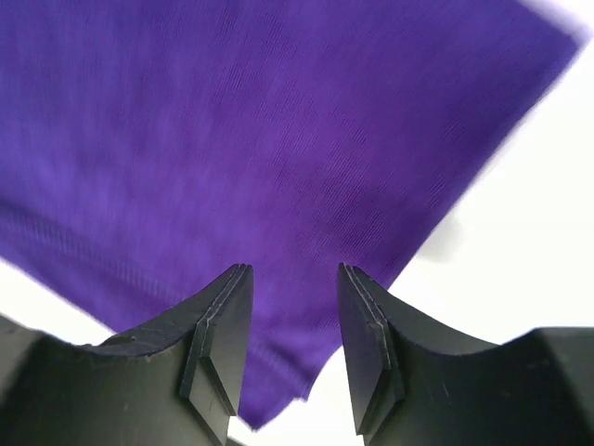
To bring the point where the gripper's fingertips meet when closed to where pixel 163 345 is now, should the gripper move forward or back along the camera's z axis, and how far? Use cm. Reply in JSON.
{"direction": "back", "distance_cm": 8.3}

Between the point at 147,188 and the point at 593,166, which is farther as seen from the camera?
the point at 147,188

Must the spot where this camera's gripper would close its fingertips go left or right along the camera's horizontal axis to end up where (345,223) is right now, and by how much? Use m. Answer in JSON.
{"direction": "right", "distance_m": 0.029}

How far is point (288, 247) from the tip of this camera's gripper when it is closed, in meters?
0.051

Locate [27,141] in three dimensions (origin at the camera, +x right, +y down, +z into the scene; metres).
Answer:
(-0.167, -0.050, 0.225)

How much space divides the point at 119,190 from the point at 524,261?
22.5cm

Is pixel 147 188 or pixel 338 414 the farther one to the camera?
pixel 338 414

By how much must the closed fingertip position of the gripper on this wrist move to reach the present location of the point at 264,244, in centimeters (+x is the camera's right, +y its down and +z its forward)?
(-1.4, -0.6, 5.5)

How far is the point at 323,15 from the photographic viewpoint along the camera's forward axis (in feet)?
0.497

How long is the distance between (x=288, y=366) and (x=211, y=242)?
0.317 feet

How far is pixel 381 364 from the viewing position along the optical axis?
0.246 ft

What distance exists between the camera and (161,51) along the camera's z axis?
0.177 meters

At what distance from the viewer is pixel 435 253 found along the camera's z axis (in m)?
0.187

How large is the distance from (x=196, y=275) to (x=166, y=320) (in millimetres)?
148

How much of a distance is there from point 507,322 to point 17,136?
30.7 cm

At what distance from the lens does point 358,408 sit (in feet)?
0.339

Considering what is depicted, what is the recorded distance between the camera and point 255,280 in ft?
0.708

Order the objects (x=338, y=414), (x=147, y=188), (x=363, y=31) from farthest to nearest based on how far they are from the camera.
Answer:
1. (x=338, y=414)
2. (x=147, y=188)
3. (x=363, y=31)

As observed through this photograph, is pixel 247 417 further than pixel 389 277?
Yes

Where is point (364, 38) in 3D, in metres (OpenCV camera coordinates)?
(0.029, -0.076, 0.151)

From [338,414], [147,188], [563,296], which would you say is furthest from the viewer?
[338,414]

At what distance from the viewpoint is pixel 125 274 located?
248 mm

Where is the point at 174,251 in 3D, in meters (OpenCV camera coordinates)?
(-0.075, 0.018, 0.227)

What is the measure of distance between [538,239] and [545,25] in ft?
0.300

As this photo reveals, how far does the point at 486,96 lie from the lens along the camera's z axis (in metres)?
0.147

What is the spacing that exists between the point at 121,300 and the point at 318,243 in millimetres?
157

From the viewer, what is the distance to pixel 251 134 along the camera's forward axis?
0.180m
